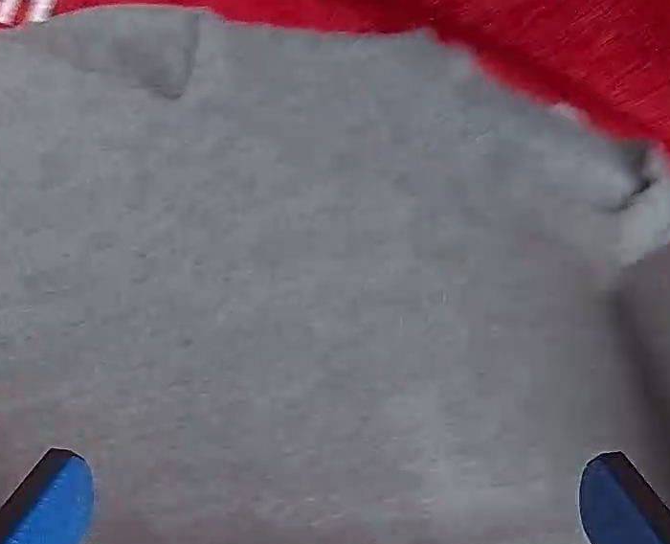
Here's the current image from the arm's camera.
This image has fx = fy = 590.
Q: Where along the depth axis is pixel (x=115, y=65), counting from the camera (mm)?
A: 188mm.
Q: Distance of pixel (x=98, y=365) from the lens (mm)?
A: 155mm.
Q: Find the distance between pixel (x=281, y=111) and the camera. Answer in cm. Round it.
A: 21cm.
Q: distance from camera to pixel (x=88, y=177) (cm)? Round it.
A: 17cm.
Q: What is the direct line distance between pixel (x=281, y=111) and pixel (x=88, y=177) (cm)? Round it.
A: 7cm.
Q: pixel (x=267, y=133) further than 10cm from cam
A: Yes.
